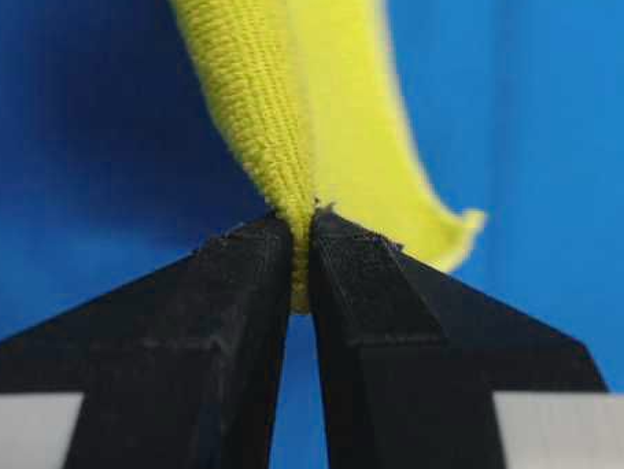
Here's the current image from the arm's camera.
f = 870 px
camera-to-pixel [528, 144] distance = 28.3 cm.
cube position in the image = No cube in this image.
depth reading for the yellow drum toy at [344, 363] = No yellow drum toy visible.
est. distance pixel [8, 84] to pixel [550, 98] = 17.2 cm.
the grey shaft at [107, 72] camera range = No grey shaft in this image.
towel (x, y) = [269, 56]
